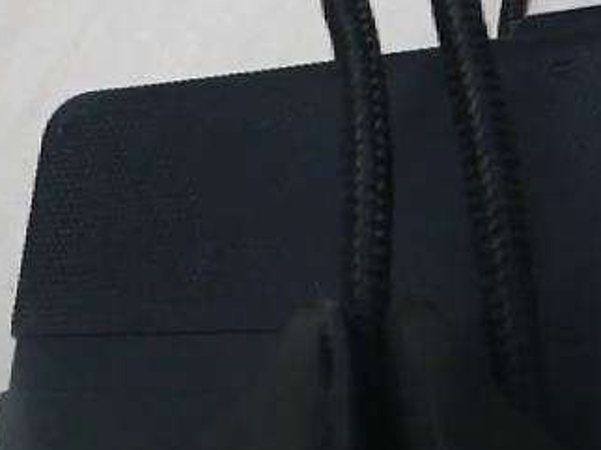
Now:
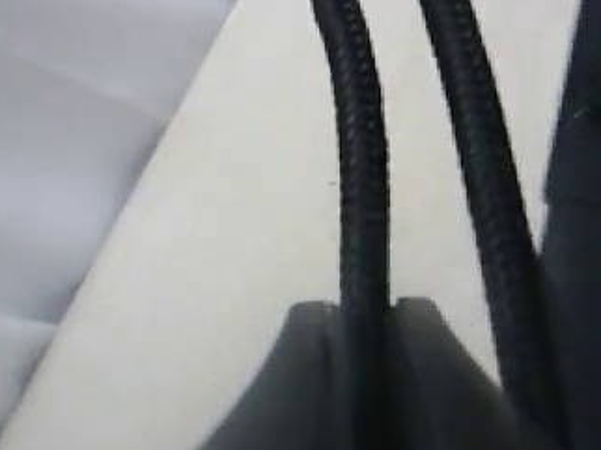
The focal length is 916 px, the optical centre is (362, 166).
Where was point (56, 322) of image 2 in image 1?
out of view
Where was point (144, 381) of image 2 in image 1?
out of view
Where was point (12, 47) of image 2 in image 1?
out of view
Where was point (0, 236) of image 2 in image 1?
out of view
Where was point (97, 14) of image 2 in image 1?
out of view
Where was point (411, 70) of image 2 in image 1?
out of view
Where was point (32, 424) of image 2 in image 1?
out of view
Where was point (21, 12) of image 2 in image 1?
out of view
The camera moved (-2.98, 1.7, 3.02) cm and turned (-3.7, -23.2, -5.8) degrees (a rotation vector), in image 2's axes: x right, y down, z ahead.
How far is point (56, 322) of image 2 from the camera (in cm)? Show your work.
In image 1: out of view, so can't triangulate
Estimated depth: about 48.1 cm
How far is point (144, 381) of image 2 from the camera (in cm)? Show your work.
In image 1: out of view, so can't triangulate
Estimated depth: about 40.8 cm
